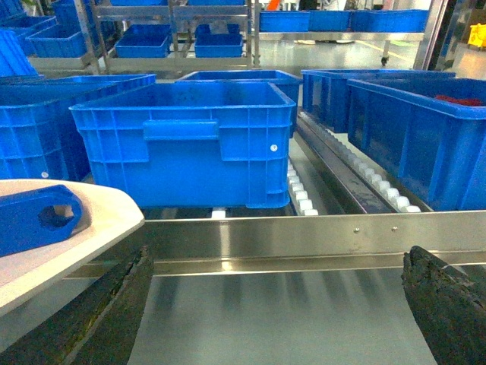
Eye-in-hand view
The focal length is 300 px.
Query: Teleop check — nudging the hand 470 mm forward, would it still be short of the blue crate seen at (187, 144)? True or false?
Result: False
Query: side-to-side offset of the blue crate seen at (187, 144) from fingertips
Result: Around 10.0 cm to the left.
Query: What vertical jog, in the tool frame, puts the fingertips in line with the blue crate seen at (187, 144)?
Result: It's 9.4 cm down in the gripper's frame.
